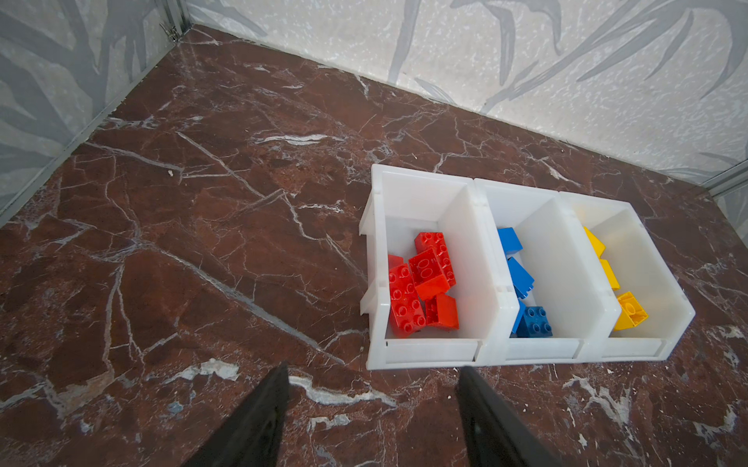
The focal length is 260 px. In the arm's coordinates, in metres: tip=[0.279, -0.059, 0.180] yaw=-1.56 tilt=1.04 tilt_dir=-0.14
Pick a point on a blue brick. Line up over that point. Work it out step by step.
Blue brick: pixel (510, 242)
Where the gripper would land: (322, 398)
Error right in the image ~ 0.233 m
Error up in the image ~ 0.168 m
Image right, in the arm's axes = (cos(yaw), sin(yaw)) = (cos(-1.56), sin(-1.56)) = (0.011, -1.000)
Image up, in the arm's axes = (-sin(yaw), cos(yaw)) = (1.000, 0.011)
Move = error right * image right + error up * image up = 0.233 * (0.011, -1.000) + 0.168 * (1.000, 0.011) = (0.171, -0.231) m
New position = tip + move = (0.279, -0.059) + (0.171, -0.231) = (0.450, -0.290) m
Length of the move = sqrt(0.171**2 + (-0.231)**2) = 0.287 m
Lined up to begin with (within 0.02 m)? 0.287 >= 0.02, so no
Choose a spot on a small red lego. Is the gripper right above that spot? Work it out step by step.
Small red lego: pixel (432, 284)
Where the gripper would land: (322, 398)
Error right in the image ~ 0.095 m
Error up in the image ~ 0.090 m
Image right, in the arm's axes = (cos(yaw), sin(yaw)) = (cos(-1.56), sin(-1.56)) = (0.011, -1.000)
Image up, in the arm's axes = (-sin(yaw), cos(yaw)) = (1.000, 0.011)
Move = error right * image right + error up * image up = 0.095 * (0.011, -1.000) + 0.090 * (1.000, 0.011) = (0.091, -0.094) m
New position = tip + move = (0.279, -0.059) + (0.091, -0.094) = (0.370, -0.153) m
Length of the move = sqrt(0.091**2 + (-0.094)**2) = 0.131 m
Lined up (within 0.02 m)? 0.131 >= 0.02, so no
